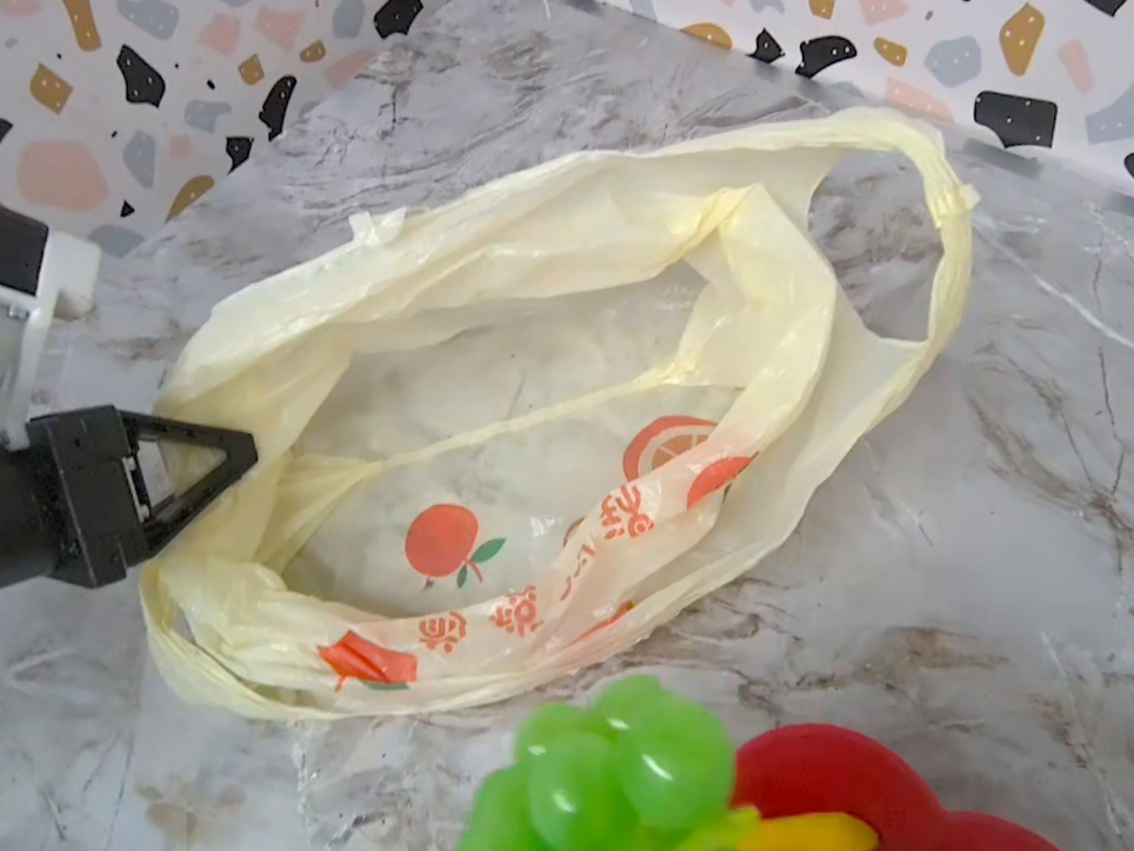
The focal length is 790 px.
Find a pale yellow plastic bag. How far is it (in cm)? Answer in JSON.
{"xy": [555, 392], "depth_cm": 48.8}
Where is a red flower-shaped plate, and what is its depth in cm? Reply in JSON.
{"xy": [814, 765], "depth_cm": 32.5}
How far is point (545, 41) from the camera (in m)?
0.667
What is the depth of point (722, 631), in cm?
40.3
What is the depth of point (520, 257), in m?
0.390
